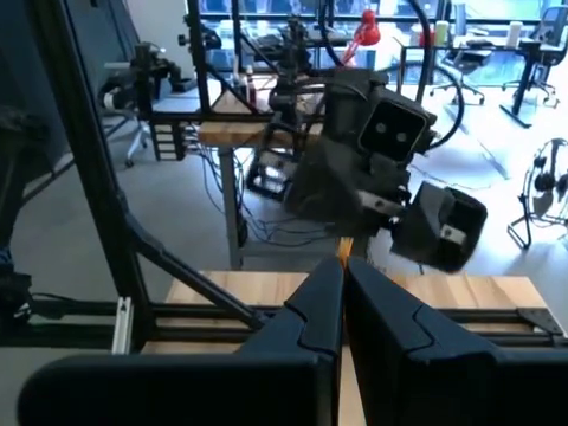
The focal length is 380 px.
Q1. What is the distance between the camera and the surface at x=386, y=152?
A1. 1.0 ft.

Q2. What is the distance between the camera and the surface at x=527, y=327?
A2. 2.2 ft.

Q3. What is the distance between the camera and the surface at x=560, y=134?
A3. 12.4 ft.

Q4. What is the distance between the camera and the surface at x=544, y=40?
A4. 12.9 ft.

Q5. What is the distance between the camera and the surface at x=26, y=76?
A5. 9.1 ft.

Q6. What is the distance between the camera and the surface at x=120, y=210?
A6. 1.8 ft.

